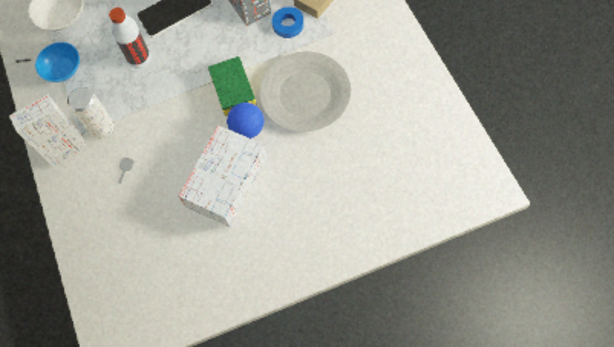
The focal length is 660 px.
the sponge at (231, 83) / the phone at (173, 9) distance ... 0.25 meters
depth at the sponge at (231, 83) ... 1.32 meters
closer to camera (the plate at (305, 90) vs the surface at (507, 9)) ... The plate at (305, 90)
